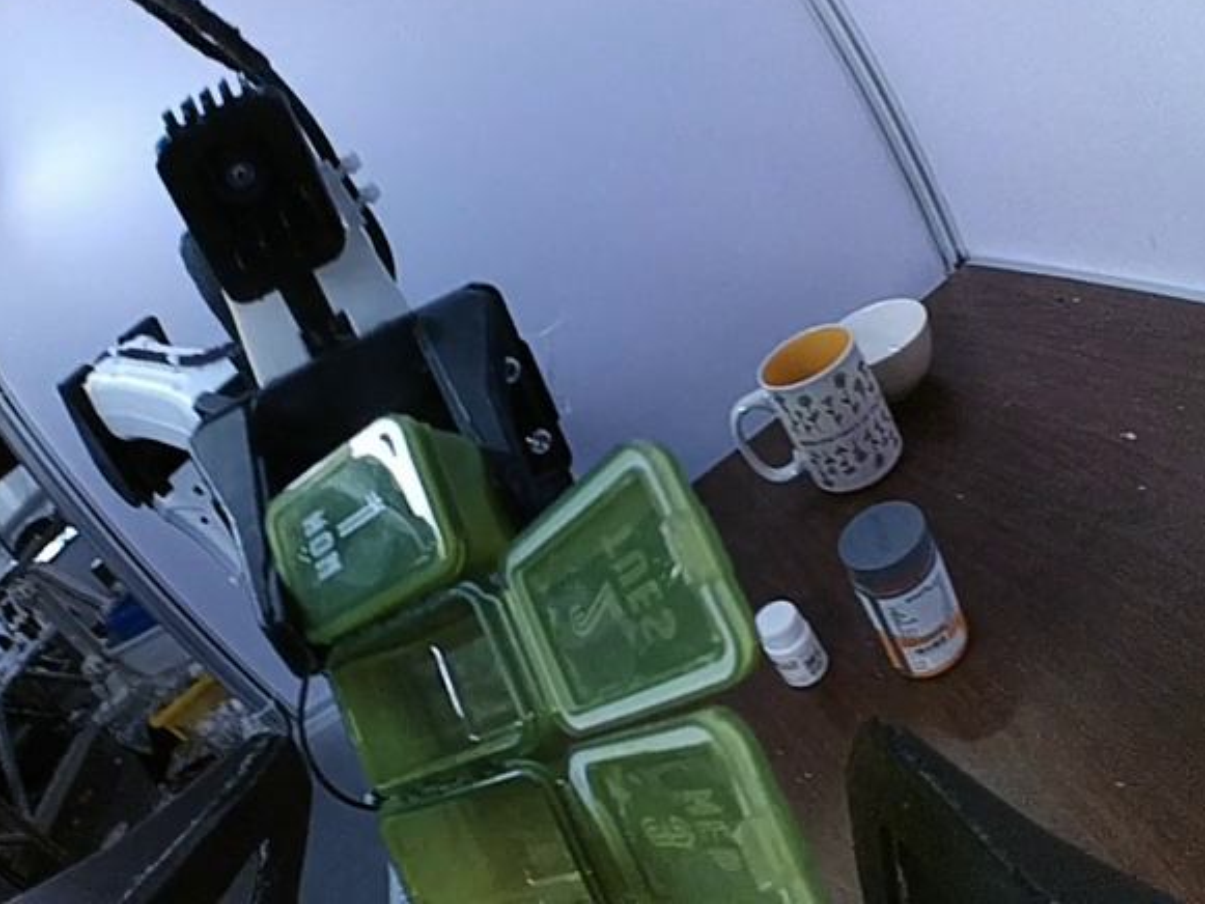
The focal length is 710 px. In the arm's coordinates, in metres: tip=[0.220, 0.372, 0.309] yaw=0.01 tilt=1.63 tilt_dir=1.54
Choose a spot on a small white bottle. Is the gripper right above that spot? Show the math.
Small white bottle: at (789, 639)
Spot straight below the gripper: (577, 778)
Gap right in the picture: about 0.009 m
Gap up in the picture: about 0.270 m
Picture right, in the arm's axes = (cos(yaw), sin(yaw)) = (cos(0.01), sin(0.01)) = (1.000, 0.010)
Picture up, in the arm's axes = (-sin(yaw), cos(yaw)) = (-0.010, 1.000)
Move = gap right * picture right + gap up * picture up = 0.009 * (1.000, 0.010) + 0.270 * (-0.010, 1.000) = (0.006, 0.270) m
New position = tip + move = (0.220, 0.372) + (0.006, 0.270) = (0.226, 0.642) m
Length of the move = sqrt(0.006^2 + 0.270^2) = 0.270 m
Lined up (within 0.02 m)? 0.270 >= 0.02, so no
